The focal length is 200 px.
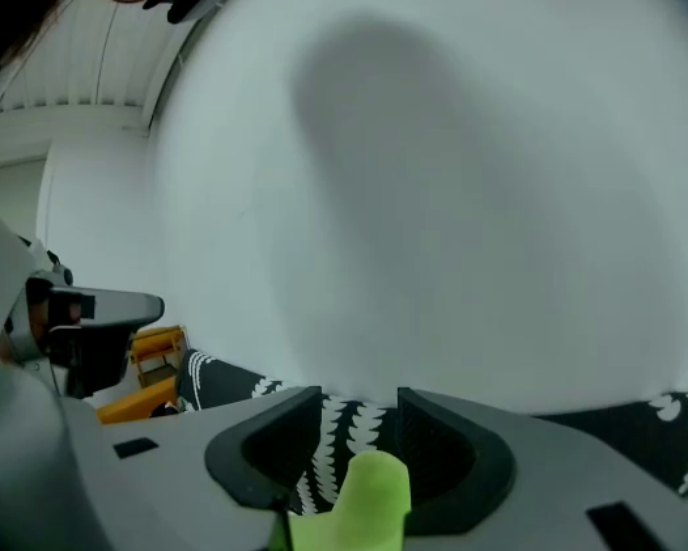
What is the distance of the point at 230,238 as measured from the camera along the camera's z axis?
1.483ft

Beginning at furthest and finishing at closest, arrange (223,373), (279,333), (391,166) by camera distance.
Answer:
1. (223,373)
2. (279,333)
3. (391,166)

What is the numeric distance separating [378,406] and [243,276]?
0.383m

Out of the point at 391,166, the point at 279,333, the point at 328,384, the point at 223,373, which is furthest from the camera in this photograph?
the point at 223,373

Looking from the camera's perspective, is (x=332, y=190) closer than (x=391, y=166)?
No

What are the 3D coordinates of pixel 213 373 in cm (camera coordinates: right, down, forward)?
(-41.8, 30.1, 52.5)

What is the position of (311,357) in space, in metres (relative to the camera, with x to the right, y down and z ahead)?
(-0.057, 0.143, 0.327)

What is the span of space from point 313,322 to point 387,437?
7.87 inches

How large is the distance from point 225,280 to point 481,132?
0.595 meters

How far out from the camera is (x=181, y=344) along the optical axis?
3.144 feet

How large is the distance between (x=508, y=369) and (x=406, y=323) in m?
0.126

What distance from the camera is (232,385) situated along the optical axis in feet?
1.431

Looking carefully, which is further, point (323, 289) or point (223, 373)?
point (223, 373)

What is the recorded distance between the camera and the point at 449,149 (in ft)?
0.571

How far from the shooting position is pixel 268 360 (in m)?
0.412

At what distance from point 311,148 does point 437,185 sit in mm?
198

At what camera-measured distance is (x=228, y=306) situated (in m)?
0.508

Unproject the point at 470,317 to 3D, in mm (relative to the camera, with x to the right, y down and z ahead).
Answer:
(130, 42, 179)

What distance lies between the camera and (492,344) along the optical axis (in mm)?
166

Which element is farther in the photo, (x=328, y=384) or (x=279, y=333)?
(x=279, y=333)

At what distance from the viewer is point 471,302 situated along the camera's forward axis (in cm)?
17.8

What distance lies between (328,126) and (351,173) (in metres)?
0.091

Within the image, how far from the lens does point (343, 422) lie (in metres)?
0.232
